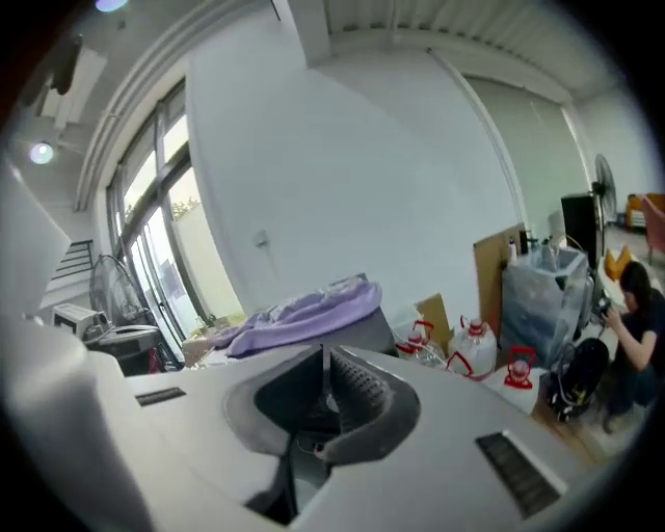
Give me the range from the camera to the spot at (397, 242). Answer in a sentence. In this image, the depth of the spot at (397, 242) is roughly 0.885 metres.
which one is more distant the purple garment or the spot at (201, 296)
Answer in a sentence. Of the pair the purple garment and the spot at (201, 296), the one farther out is the spot at (201, 296).
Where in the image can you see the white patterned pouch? I can't tell, because I don't see any white patterned pouch.
